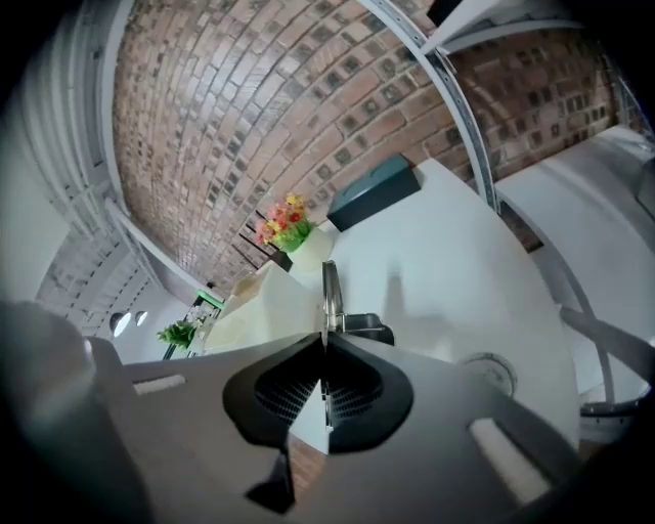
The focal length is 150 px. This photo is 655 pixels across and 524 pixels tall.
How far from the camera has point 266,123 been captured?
367mm

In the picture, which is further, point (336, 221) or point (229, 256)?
point (229, 256)

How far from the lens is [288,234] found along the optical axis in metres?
0.34

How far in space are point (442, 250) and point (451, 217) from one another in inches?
2.61

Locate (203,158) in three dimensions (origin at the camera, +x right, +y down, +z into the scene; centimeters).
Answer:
(-52.3, -43.0, 47.9)

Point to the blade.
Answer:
[331, 292]

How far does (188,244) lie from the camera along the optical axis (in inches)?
40.27

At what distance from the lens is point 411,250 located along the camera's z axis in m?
0.22

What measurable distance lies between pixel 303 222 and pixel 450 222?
29.6 cm

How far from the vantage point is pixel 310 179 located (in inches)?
19.22

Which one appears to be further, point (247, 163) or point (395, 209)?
point (247, 163)

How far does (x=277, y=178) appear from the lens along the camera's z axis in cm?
50.8

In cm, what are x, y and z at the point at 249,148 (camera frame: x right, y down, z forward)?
(-26.9, -38.6, 43.7)

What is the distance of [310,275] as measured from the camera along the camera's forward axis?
407 mm

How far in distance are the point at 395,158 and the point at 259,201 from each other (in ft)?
1.74

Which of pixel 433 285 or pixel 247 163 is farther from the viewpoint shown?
pixel 247 163

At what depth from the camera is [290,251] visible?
381 mm

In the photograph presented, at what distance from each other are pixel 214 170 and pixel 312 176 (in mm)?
444
